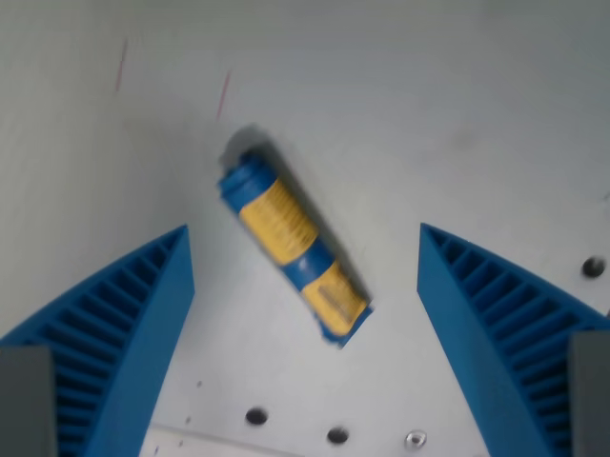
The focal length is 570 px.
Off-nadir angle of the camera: 23°
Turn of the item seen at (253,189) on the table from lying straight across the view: 57°
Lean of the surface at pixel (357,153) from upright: 90°
